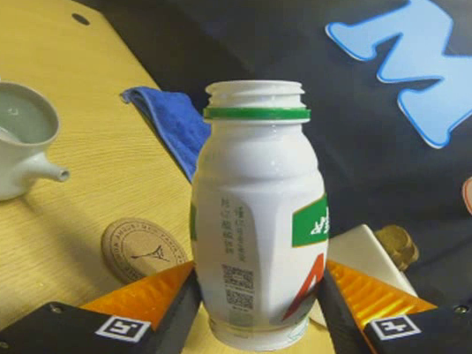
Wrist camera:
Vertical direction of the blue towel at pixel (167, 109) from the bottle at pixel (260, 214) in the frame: up
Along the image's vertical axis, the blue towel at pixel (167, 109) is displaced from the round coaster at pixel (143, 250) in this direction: up.
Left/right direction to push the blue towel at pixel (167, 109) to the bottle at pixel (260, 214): right.
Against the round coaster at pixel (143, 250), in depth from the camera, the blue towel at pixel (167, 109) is farther.
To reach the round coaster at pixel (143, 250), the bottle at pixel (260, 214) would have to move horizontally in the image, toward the left.
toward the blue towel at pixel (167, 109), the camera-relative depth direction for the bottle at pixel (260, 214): farther
